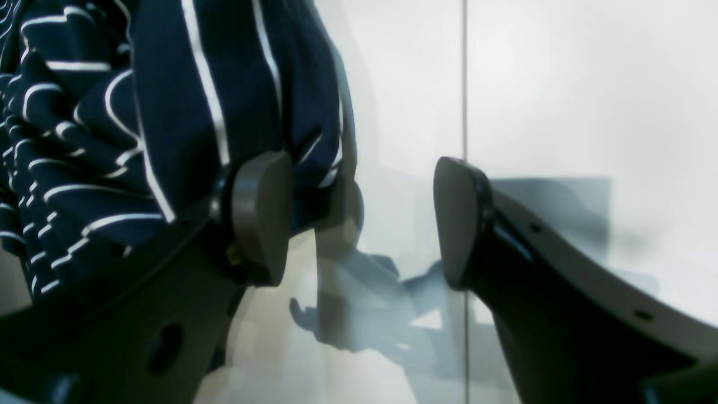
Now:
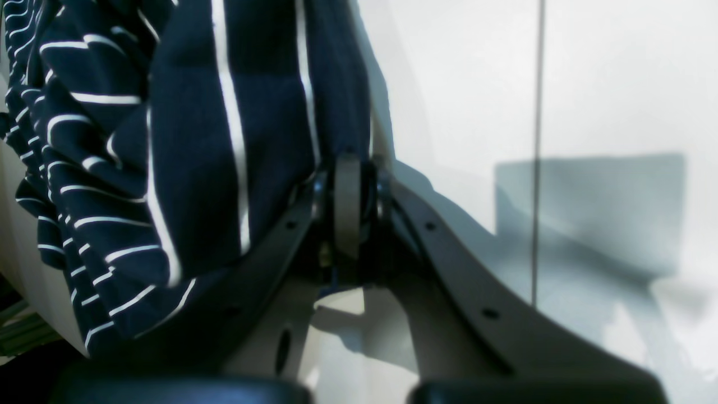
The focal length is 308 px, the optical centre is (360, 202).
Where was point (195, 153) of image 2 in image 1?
[180, 124]
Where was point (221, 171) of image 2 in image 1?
[203, 142]
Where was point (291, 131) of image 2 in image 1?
[269, 111]
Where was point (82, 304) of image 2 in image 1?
[40, 291]
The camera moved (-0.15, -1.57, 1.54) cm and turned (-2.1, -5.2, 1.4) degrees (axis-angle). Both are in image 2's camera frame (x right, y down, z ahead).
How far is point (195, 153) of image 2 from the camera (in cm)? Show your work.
In image 1: (180, 124)
Lens distortion: small
Corrected for the turn = (180, 124) rotated by (2.1, 5.2, -1.4) degrees = (212, 120)
Parallax in y = 120 − 153 = -33 px
Pixels from centre = 120 − 202 = -82 px
Depth = (focal length × move down − pixels from centre × move ahead) / parallax = (308 × (-1.57) − (-82) × 1.54) / (-33) = (-483.56 − (-126.28)) / (-33) = -357.28 / (-33) = 10.8 cm
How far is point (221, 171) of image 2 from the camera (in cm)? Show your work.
In image 1: (203, 142)
Lens distortion: small
Corrected for the turn = (203, 142) rotated by (2.1, 5.2, -1.4) degrees = (234, 136)
Parallax in y = 136 − 171 = -35 px
Pixels from centre = 136 − 202 = -66 px
Depth = (focal length × move down − pixels from centre × move ahead) / parallax = (308 × (-1.57) − (-66) × 1.54) / (-35) = (-483.56 − (-101.64)) / (-35) = -381.92 / (-35) = 10.9 cm
